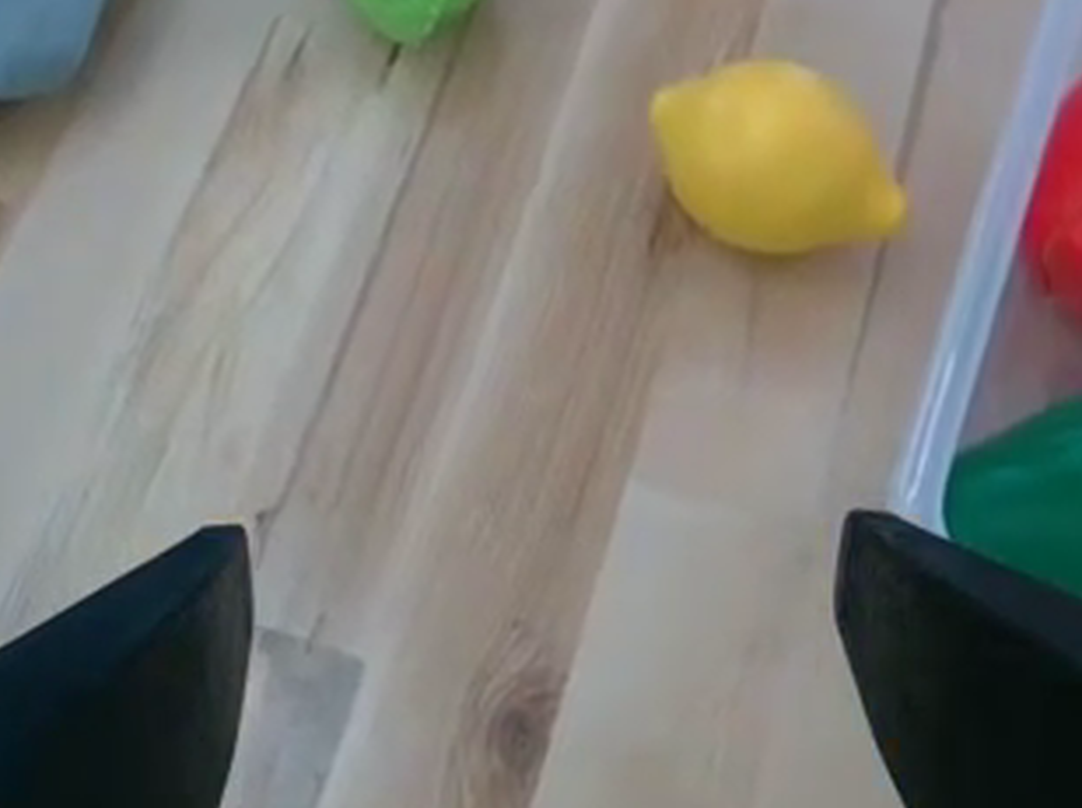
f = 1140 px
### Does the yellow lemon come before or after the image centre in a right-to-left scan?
before

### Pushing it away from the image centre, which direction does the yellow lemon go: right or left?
right

